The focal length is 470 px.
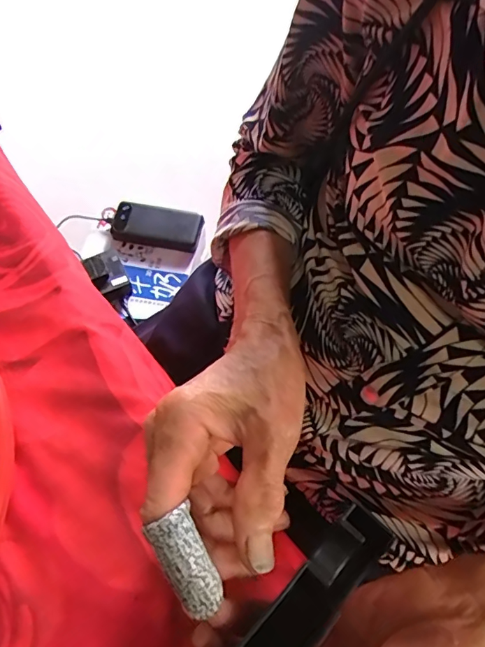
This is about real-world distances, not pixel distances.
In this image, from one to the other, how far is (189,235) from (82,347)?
0.544 m

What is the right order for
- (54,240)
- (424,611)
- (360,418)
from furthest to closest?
1. (54,240)
2. (360,418)
3. (424,611)

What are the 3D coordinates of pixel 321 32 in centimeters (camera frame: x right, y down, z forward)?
(4.7, -17.5, 28.3)

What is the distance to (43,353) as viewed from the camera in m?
0.327

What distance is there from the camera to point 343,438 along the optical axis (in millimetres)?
314

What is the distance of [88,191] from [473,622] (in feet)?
2.689

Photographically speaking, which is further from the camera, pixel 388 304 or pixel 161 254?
pixel 161 254

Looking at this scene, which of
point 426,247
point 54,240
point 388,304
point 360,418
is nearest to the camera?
point 426,247

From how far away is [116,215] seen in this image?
863 mm

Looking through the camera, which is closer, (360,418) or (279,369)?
(279,369)

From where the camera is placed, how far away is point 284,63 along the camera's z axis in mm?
300

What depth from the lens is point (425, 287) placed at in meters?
0.269

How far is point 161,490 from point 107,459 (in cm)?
11.6

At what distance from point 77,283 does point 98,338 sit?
0.056 meters

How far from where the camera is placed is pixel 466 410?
264 mm

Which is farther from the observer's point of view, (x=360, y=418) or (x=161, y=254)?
(x=161, y=254)

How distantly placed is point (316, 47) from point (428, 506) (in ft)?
1.008

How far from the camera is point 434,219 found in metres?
0.238

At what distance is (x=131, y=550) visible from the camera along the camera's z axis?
28.0 cm

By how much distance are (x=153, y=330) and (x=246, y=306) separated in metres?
0.185

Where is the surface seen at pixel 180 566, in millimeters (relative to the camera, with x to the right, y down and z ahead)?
(-25, 100, 192)

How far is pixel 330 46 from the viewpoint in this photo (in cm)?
28.5

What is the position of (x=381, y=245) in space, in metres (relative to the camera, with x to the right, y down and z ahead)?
(0.079, -0.045, 0.269)
